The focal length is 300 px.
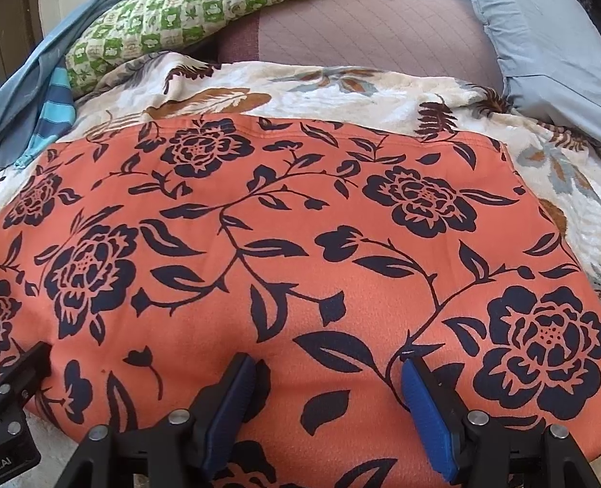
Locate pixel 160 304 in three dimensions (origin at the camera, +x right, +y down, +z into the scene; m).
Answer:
(-0.063, 0.025, 0.121)

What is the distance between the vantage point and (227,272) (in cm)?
13.5

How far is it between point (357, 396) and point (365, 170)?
0.496 ft

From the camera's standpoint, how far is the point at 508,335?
0.344 ft

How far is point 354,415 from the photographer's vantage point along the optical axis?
92 mm

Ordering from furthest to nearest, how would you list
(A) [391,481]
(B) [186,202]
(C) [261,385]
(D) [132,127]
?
(D) [132,127] → (B) [186,202] → (C) [261,385] → (A) [391,481]

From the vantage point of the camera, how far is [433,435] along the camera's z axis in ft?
0.219

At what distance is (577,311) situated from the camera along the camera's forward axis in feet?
0.317

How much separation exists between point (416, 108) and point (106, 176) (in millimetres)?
325

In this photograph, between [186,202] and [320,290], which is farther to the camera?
[186,202]

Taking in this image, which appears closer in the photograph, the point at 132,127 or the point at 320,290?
the point at 320,290

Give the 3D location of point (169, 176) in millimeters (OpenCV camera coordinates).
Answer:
(-93, -50, 191)

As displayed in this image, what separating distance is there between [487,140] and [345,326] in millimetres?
229

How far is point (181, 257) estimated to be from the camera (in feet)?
0.456

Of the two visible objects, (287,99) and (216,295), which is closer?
(216,295)

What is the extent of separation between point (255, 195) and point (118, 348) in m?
0.115

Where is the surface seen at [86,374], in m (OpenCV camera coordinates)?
(-0.091, 0.050, 0.090)

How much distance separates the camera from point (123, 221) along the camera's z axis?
15.4 centimetres

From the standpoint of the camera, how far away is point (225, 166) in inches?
7.97

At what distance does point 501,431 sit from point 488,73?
1.889 ft

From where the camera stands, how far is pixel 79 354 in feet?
0.316

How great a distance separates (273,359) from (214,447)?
0.048m

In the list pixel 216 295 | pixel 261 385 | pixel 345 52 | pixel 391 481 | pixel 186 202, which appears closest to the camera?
pixel 391 481
